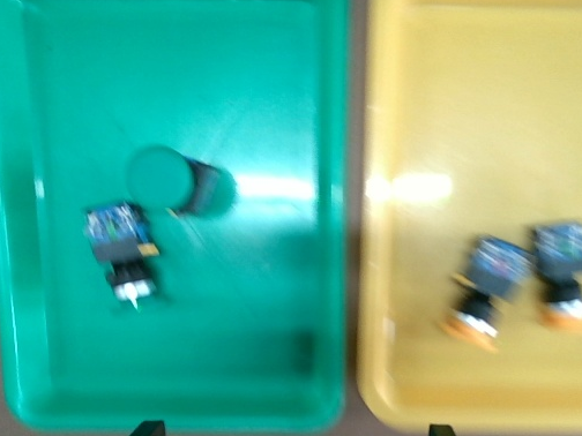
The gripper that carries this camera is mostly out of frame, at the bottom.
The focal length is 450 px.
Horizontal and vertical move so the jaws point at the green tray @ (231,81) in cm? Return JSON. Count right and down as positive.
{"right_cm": -6.0, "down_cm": -18.0}

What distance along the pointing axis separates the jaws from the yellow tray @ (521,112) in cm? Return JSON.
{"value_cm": 18.3}

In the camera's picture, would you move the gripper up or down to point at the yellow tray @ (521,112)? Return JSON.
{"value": "up"}

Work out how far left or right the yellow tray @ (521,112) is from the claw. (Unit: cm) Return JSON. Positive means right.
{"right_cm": 15.4}

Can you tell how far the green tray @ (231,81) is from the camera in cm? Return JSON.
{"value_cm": 32.5}

